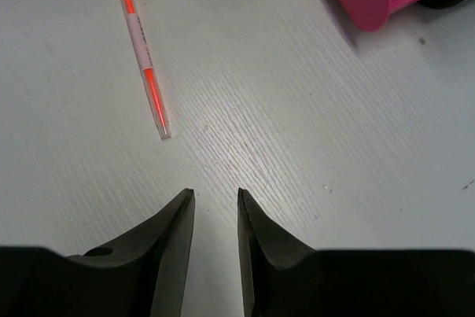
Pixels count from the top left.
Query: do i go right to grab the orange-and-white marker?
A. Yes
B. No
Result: B
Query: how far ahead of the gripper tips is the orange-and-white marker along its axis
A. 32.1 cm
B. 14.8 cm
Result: B
